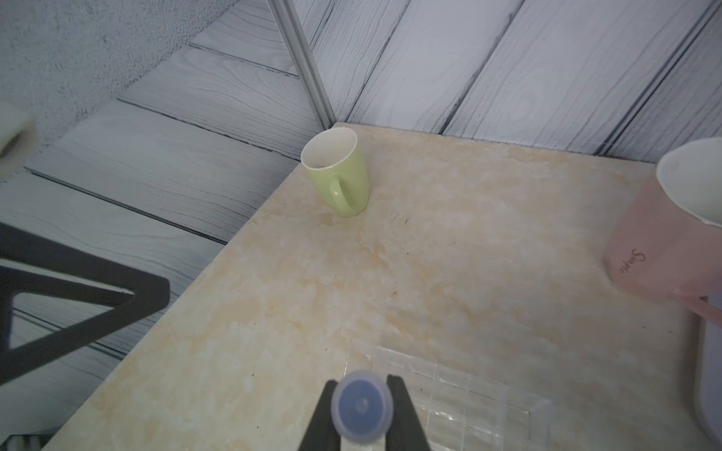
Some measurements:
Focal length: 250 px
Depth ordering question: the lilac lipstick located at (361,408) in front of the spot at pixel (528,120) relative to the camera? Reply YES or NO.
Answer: YES.
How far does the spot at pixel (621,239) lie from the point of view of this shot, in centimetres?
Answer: Approximately 22.1cm.
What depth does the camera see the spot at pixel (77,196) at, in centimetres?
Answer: About 33.0cm from the camera.
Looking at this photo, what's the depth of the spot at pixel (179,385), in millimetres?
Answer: Roughly 326mm from the viewpoint.
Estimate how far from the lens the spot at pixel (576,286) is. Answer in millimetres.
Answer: It's 253mm away.
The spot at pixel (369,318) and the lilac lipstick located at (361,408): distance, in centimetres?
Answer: Somewhere around 22.8cm.
